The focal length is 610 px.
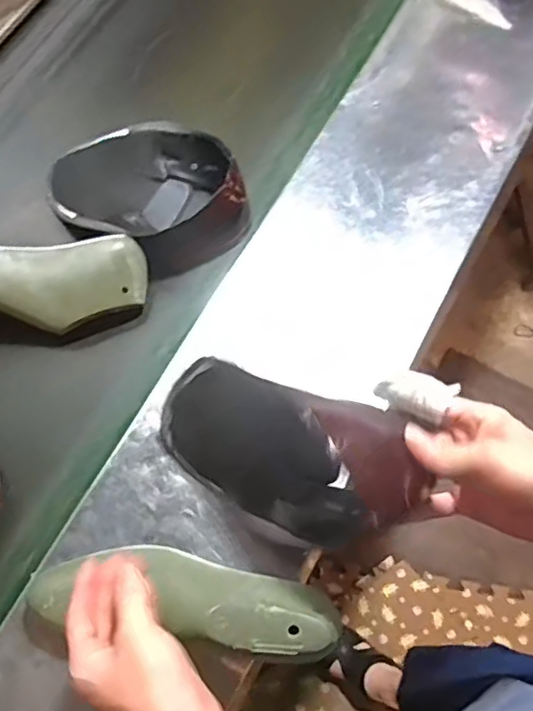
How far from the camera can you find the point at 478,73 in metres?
0.863

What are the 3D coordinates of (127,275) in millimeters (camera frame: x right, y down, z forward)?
(-158, -87, 698)

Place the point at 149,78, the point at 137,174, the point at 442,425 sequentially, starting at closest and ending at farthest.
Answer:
the point at 442,425, the point at 137,174, the point at 149,78

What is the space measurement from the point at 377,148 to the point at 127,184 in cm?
32.6

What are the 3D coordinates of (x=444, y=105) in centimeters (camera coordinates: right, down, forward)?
(22.9, -31.6, 83.4)

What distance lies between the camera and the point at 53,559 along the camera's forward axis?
1.787 feet

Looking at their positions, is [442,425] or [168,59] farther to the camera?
[168,59]

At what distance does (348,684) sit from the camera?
1213 millimetres

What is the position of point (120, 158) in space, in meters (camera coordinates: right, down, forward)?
(-0.191, -0.250, 0.821)

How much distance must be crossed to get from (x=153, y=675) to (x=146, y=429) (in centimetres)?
30.1

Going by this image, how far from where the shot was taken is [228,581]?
498 mm

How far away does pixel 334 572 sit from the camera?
1330mm

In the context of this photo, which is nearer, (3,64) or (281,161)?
(281,161)

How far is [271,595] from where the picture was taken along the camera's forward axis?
481mm

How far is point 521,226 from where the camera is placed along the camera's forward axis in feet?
5.425

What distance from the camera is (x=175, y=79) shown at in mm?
1136

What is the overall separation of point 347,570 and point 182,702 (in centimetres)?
107.0

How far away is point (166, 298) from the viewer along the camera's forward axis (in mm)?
765

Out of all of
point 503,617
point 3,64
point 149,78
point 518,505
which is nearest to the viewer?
point 518,505

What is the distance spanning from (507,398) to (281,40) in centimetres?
90.4

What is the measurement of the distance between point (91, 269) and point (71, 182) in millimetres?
190

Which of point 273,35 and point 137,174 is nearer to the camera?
point 137,174

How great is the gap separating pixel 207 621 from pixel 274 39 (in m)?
1.199
